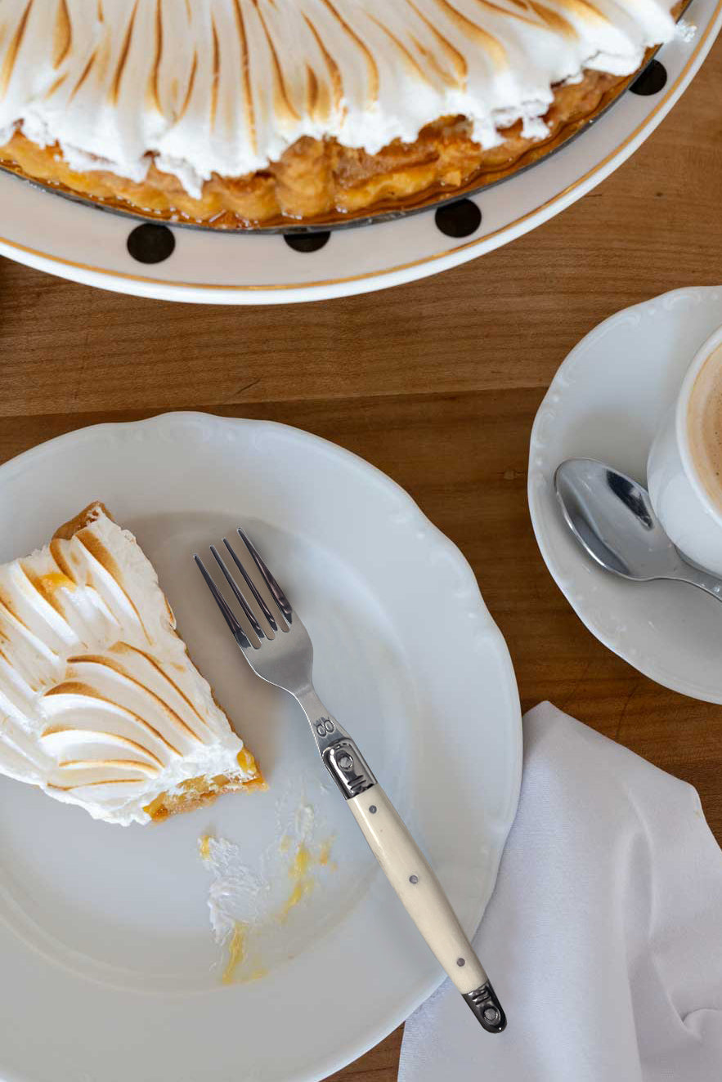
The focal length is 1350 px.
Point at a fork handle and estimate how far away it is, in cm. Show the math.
Location: (424, 901)
Edges: (361, 793), (500, 1031)
Apparent span = √((500 - 361)² + (1031 - 793)²) = 276 px
Physical span ≈ 7.9 cm
Distance = focal length × physical span / apparent span = 1350 × 7.9 / 276 = 38.6 cm
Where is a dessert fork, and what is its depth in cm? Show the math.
Location: (350, 771)
Edges: (224, 538), (497, 1031)
Apparent span = √((497 - 224)² + (1031 - 538)²) = 564 px
Physical span ≈ 16.5 cm
Distance = focal length × physical span / apparent span = 1350 × 16.5 / 564 = 39.5 cm
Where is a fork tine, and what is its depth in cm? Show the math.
Location: (268, 580)
Edges: (239, 528), (290, 624)
Apparent span = √((290 - 239)² + (624 - 528)²) = 109 px
Physical span ≈ 3.4 cm
Distance = focal length × physical span / apparent span = 1350 × 3.4 / 109 = 42.1 cm
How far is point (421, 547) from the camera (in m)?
0.414
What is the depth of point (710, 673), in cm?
40.1
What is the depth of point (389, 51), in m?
0.311
